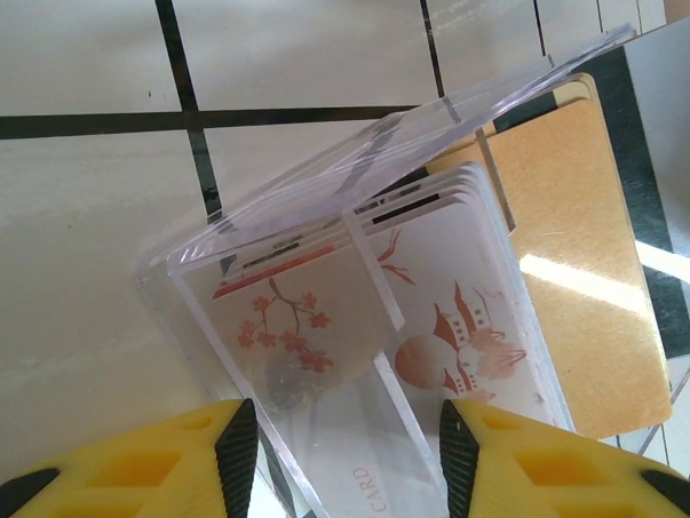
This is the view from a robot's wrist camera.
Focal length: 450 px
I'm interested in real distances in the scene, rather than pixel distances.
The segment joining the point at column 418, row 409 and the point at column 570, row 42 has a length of 255 mm.
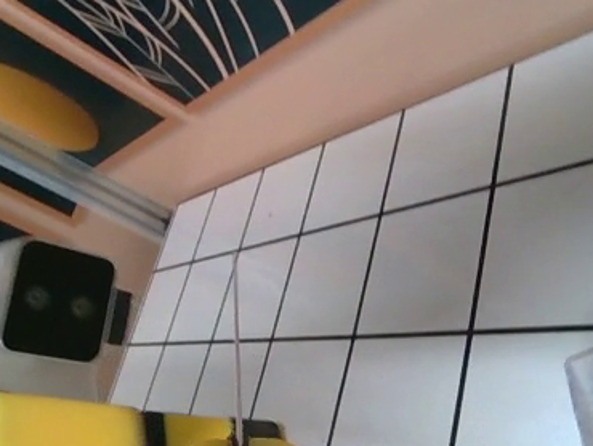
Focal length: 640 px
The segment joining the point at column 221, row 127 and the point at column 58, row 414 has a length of 528 mm.
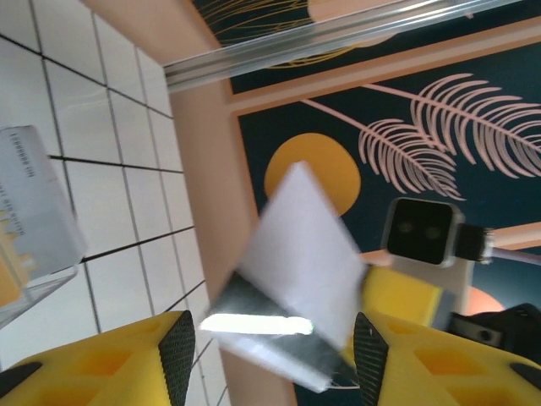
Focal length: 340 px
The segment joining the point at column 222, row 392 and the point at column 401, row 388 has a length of 620 mm.
